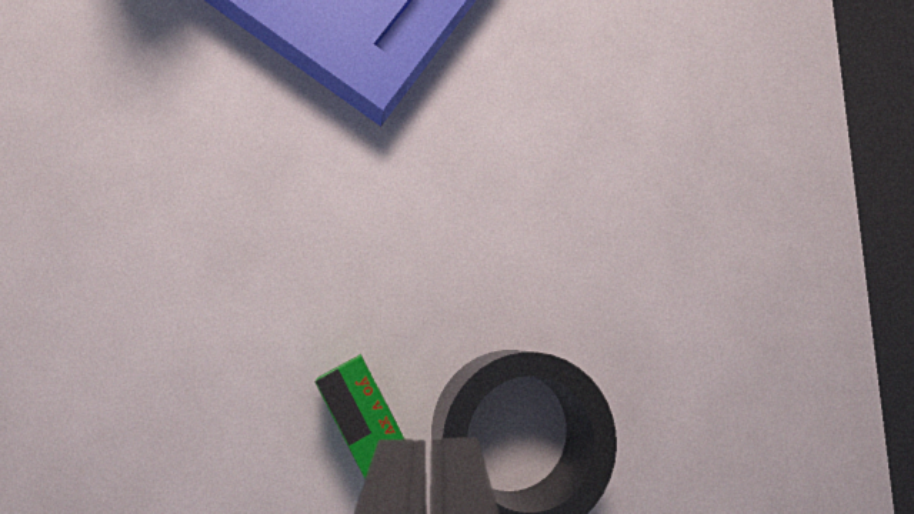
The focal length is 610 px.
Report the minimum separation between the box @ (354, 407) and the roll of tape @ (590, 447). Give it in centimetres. 1.4
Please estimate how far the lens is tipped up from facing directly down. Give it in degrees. 12
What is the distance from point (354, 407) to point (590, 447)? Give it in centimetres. 14.0
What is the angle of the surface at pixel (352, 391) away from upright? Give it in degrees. 90
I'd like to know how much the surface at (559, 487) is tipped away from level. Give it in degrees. 90
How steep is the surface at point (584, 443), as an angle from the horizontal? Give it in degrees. 90
